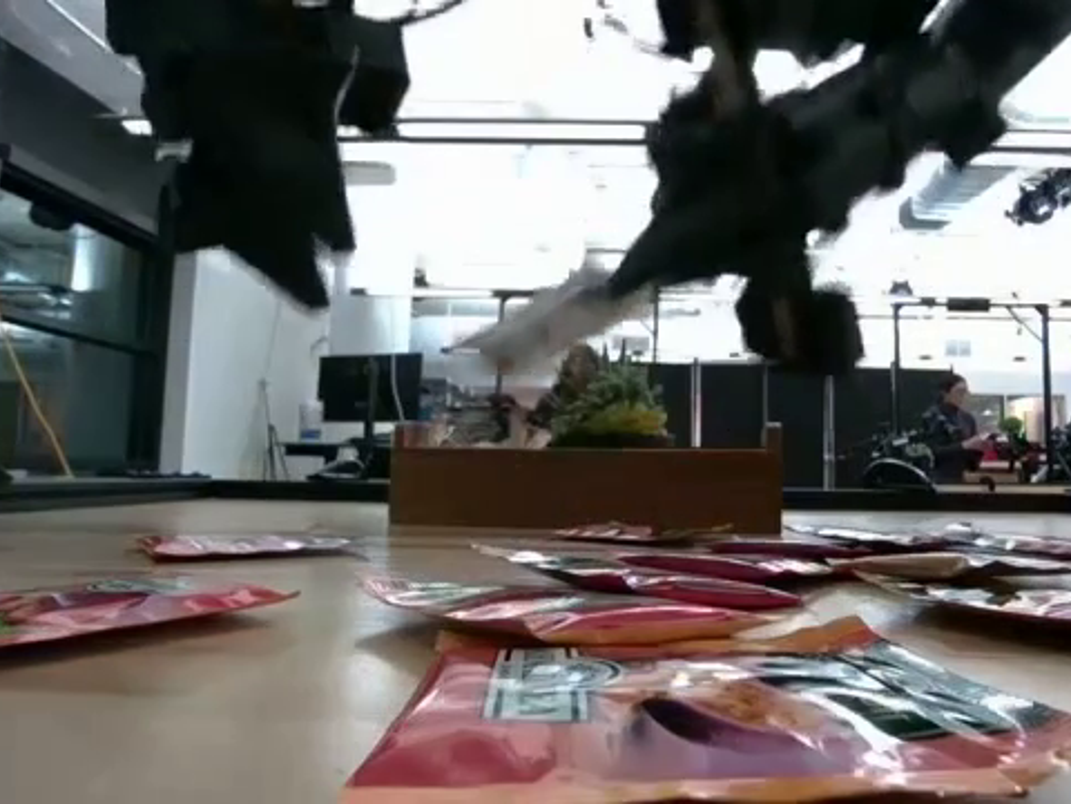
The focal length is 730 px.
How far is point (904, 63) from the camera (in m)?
0.324
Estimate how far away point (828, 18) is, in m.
0.336
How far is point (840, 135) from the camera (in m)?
0.304
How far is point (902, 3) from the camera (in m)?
0.352
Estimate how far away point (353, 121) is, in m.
0.361
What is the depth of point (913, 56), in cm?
32.7
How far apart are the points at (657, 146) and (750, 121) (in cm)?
9.0
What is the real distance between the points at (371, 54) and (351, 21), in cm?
1.7
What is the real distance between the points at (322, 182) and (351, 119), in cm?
10.5
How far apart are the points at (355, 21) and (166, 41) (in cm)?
8.2
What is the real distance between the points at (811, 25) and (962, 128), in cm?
9.2
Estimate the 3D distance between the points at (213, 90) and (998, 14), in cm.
33.7
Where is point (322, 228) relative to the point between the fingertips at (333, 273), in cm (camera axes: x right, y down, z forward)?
0.5, -1.3, -2.4
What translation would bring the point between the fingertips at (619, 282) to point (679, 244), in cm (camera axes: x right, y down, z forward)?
2.4, -1.4, -0.6
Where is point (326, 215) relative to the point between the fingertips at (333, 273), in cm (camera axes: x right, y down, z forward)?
0.6, -1.8, -2.3
